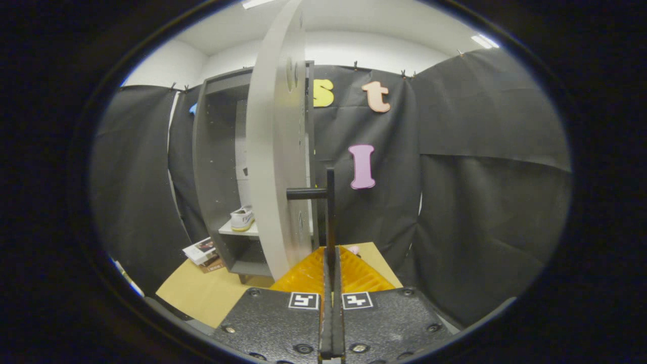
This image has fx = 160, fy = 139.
Input: Can you tell how far pixel (403,219) is from the camera in centimeters? Leave out the unit.
Output: 72
Input: What's the distance from my viewpoint to pixel (279,295) in centimeters? Leave out the unit.
Output: 6
Input: Which one is closer to the lens, pixel (293,283) or pixel (411,127), in this image?
Output: pixel (293,283)
Input: Can you tell how far pixel (294,289) is from the camera in centimeters? Leave out the unit.
Output: 7
